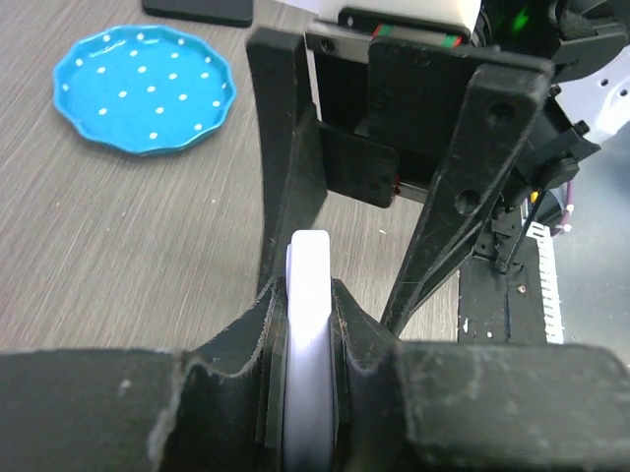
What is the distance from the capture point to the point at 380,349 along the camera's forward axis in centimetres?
8.0

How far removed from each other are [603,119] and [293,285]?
376 millimetres

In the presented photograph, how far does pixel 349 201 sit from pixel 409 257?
310mm

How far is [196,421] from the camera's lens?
3.6 cm

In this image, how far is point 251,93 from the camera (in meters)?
0.501

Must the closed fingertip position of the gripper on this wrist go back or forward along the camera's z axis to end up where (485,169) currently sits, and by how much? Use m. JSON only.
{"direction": "back", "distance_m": 0.019}

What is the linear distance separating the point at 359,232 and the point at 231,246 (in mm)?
144

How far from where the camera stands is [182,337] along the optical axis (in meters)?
0.355

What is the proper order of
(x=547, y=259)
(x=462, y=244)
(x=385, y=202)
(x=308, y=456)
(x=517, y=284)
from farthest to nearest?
(x=547, y=259)
(x=517, y=284)
(x=385, y=202)
(x=462, y=244)
(x=308, y=456)

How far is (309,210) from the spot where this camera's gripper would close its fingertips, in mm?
62

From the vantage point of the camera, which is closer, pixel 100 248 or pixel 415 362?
pixel 415 362

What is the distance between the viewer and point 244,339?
0.086 m

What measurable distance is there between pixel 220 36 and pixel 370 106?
18.49 inches

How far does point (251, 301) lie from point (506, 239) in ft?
1.029

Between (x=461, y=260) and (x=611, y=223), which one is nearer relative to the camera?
(x=461, y=260)

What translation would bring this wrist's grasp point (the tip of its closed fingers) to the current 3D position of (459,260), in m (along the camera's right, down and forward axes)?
(0.075, -0.007, 0.043)

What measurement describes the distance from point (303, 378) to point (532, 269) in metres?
0.457

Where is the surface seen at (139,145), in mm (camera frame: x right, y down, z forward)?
(-194, -102, 423)

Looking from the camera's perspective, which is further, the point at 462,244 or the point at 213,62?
the point at 213,62

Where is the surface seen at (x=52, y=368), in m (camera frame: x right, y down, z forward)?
(-0.023, 0.011, 0.033)

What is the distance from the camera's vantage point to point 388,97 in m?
0.149

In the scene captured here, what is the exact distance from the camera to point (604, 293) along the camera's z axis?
18.74 inches

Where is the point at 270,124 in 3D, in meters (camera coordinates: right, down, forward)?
(-0.019, -0.047, 0.161)

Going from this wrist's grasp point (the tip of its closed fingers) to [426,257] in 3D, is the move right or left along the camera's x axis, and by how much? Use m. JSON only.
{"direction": "right", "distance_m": 0.046}

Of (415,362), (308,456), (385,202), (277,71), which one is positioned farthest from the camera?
(385,202)

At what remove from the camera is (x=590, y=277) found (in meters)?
0.482

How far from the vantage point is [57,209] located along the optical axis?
0.382 meters
